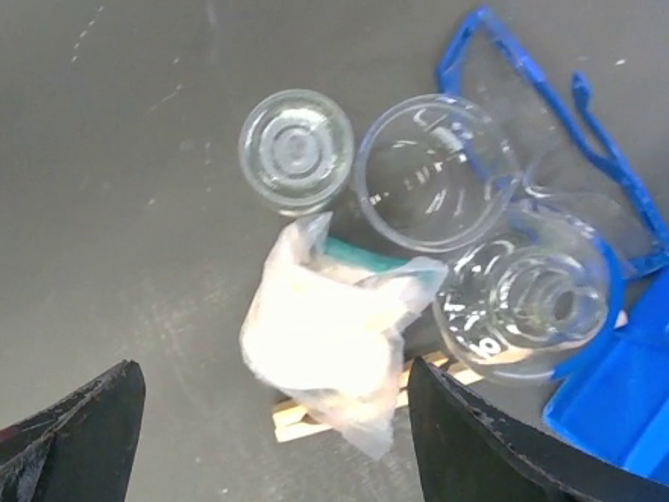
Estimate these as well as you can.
Q1. Depth of the wad at [320, 328] from the viewer?
A1. Relative to the camera, the wad at [320, 328] sits at a depth of 9.9 in.

Q2. Depth check: which is nearer the camera, the spot at [568, 167] or the spot at [643, 367]?
A2. Looking at the spot at [568, 167] and the spot at [643, 367], what sits nearer the lens is the spot at [643, 367].

Q3. Verify: the spot at [559, 354] has smaller depth from the camera than the spot at [307, 160].
A3. No.

Q4. How far does the spot at [440, 111] lie from the point of view of this shot?
A4. Seen from the camera, the spot at [440, 111] lies at a depth of 9.0 in.

Q5. Tell me the distance between the spot at [307, 160] and the wad at [320, 328].
A5. The 3D distance between the spot at [307, 160] and the wad at [320, 328] comes to 3.2 in.

